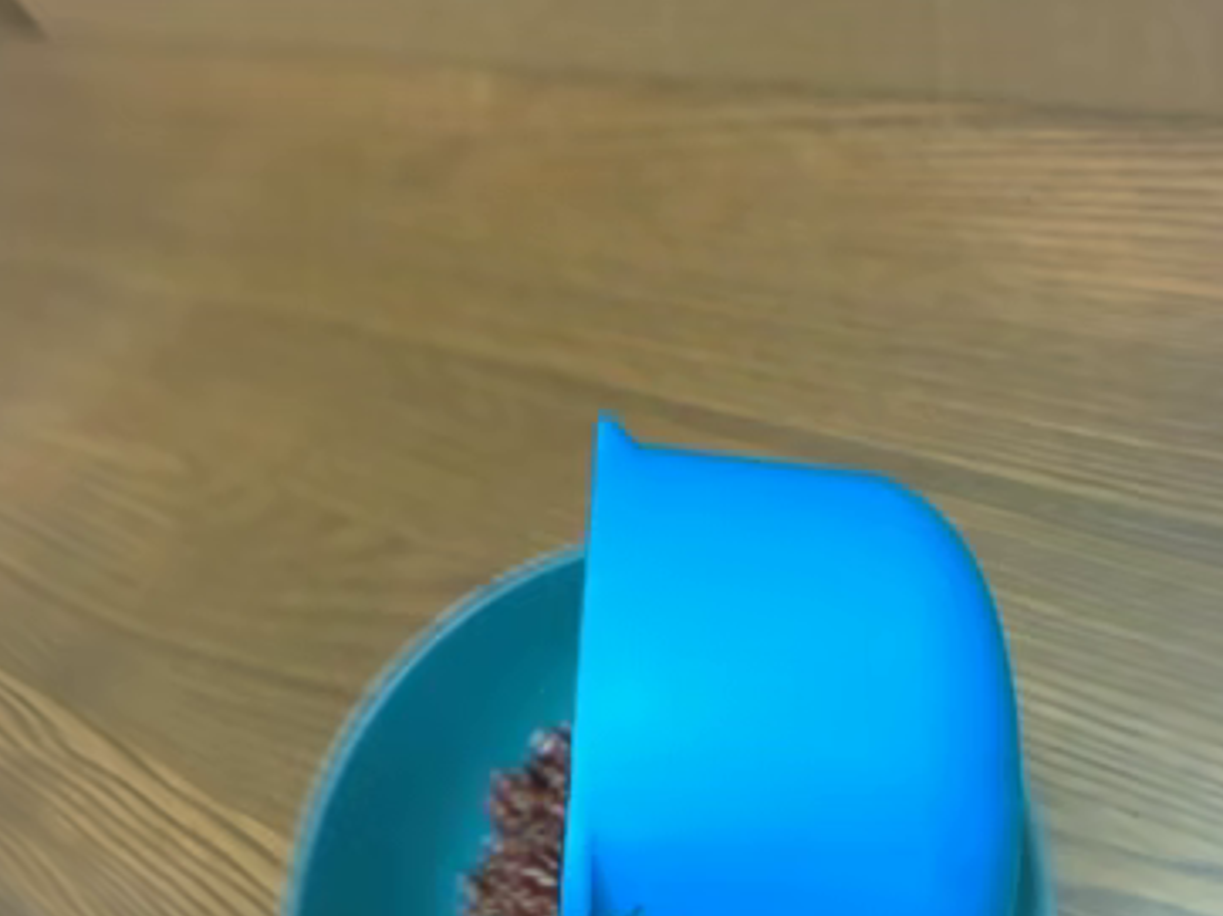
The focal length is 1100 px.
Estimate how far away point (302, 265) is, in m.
0.542
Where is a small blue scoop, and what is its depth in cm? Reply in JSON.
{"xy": [795, 806], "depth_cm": 9.8}
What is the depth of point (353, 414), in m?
0.478
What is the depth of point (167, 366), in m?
0.543
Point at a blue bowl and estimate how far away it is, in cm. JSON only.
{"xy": [474, 687], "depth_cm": 29.0}
